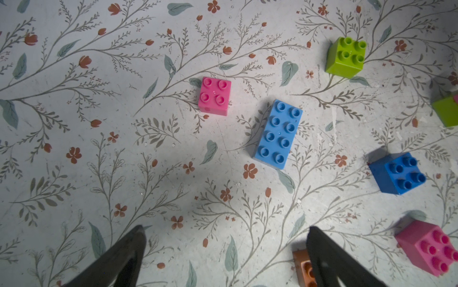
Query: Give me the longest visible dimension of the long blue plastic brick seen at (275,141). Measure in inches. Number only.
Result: 2.5
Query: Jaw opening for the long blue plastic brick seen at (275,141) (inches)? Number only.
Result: 1.2
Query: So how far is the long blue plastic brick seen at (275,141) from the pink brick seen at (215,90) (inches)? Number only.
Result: 3.2
